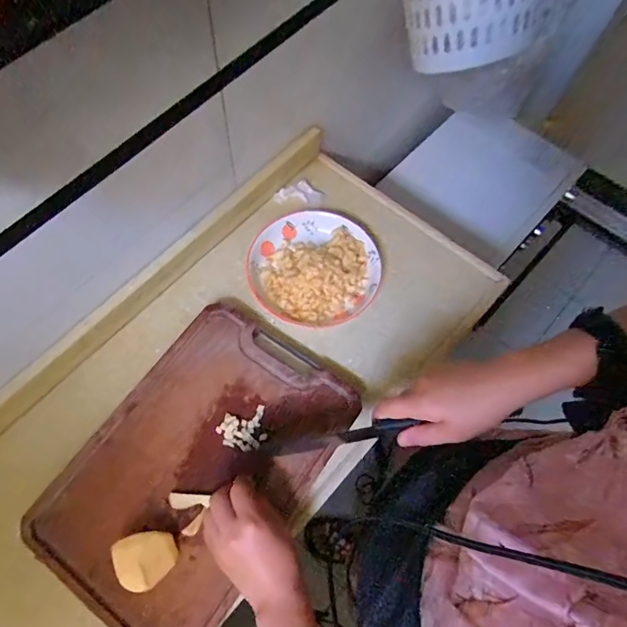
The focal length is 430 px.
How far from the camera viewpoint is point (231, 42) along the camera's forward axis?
0.45 metres

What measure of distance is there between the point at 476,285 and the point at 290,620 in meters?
0.48

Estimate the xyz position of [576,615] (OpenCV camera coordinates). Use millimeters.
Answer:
(128, 149, 213)

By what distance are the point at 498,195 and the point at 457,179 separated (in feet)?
0.42

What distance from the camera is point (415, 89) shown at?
90.7 centimetres

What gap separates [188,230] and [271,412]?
11.75 inches

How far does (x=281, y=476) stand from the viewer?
48.1cm

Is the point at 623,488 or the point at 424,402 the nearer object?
the point at 623,488

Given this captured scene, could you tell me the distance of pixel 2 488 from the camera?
487mm

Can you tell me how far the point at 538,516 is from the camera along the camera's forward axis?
291 millimetres

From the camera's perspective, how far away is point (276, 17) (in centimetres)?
46.2

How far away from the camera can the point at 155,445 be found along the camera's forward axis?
19.29 inches

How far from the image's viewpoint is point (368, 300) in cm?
58.4

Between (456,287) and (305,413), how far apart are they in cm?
29.8

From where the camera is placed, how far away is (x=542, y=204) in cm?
113.7

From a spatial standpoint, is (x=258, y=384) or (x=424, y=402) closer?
(x=424, y=402)

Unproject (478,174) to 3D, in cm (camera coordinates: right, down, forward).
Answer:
(37.1, -31.3, 105.4)

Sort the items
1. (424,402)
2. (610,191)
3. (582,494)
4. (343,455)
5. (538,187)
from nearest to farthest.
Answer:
(582,494)
(424,402)
(343,455)
(538,187)
(610,191)

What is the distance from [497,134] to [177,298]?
2.388 ft

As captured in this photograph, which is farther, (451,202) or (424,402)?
(451,202)

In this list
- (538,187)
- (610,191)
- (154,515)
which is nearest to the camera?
(154,515)

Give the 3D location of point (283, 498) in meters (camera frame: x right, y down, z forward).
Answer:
(-0.036, 0.212, 0.475)

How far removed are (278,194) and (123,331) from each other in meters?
0.31
